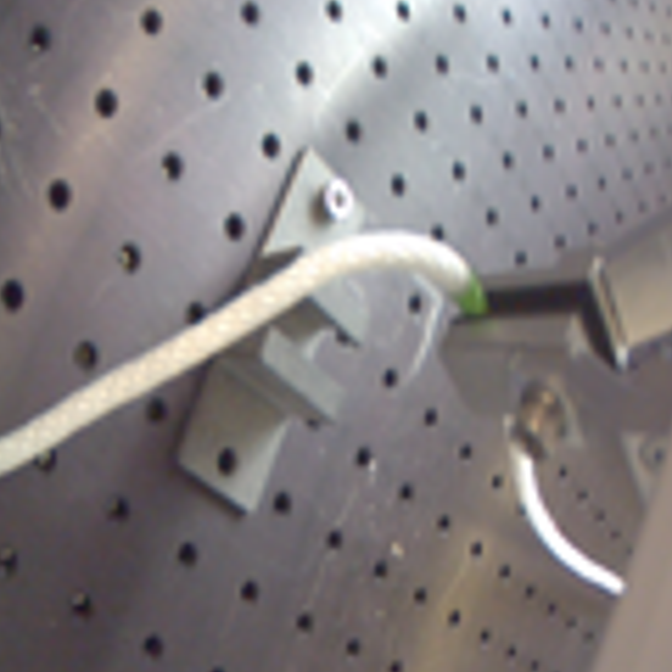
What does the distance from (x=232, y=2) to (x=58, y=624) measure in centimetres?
15.5

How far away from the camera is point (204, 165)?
0.577ft

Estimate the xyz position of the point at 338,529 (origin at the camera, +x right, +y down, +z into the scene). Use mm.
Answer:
(1, 52, 207)

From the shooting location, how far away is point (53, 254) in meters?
0.150

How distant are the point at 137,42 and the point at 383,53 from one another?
3.79 inches

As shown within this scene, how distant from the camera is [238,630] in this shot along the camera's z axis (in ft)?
0.603

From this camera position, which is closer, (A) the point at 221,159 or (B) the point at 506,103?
(A) the point at 221,159

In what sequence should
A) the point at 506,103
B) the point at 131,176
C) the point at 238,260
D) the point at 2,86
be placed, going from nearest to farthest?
the point at 2,86
the point at 131,176
the point at 238,260
the point at 506,103

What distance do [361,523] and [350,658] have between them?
0.040 meters

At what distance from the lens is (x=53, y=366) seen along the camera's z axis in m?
0.150

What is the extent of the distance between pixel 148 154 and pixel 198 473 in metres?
0.073

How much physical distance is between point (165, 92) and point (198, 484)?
0.297 ft

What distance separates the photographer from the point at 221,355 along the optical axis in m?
0.174

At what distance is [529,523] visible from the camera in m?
0.274

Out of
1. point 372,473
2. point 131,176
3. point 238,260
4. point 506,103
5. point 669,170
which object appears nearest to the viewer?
point 131,176

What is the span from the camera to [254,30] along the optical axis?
7.26 inches

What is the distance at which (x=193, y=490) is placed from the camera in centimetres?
17.5

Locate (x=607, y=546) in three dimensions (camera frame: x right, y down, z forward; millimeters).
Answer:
(165, 96, 324)

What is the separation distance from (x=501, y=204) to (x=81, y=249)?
0.592 feet

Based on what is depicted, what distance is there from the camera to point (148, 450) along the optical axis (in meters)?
0.167

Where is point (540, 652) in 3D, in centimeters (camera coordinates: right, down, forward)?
(10.9, 12.7, 28.5)

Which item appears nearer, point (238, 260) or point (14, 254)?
point (14, 254)
